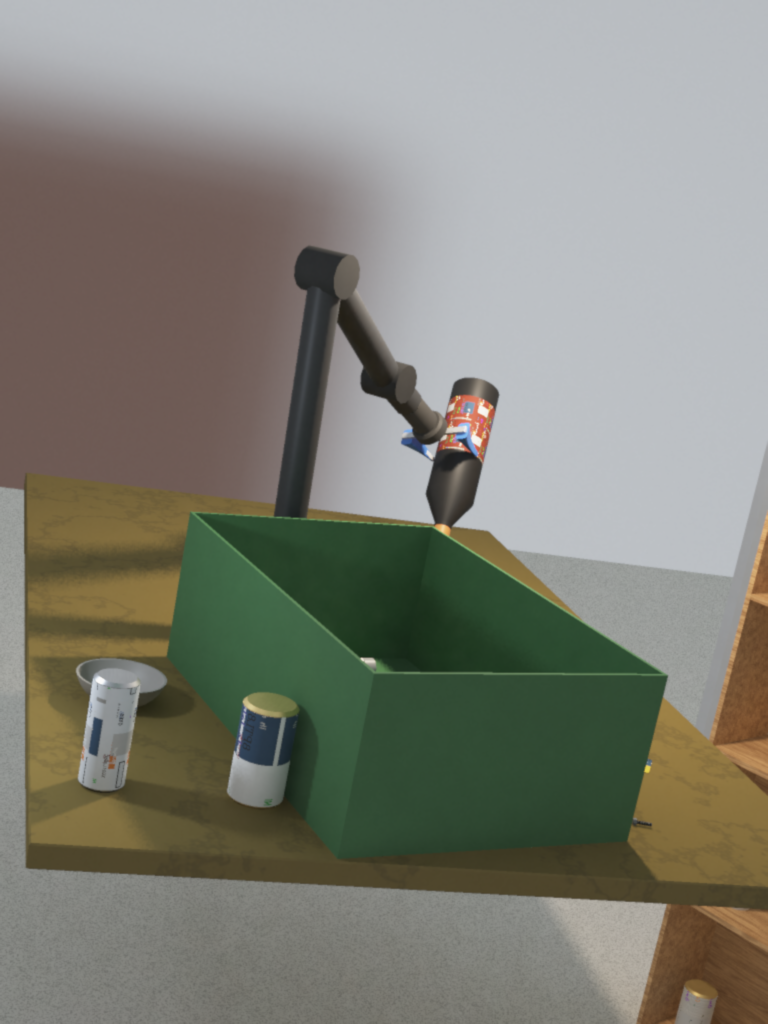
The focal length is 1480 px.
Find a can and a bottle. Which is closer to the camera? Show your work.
Can: pixel (109, 730), depth ≈ 165.5 cm
Bottle: pixel (455, 457), depth ≈ 261.2 cm
Comparison: 165.5 < 261.2
Closer to the camera: can
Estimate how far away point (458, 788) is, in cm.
167.6
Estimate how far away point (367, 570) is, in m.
2.243
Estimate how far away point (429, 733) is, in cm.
163.5
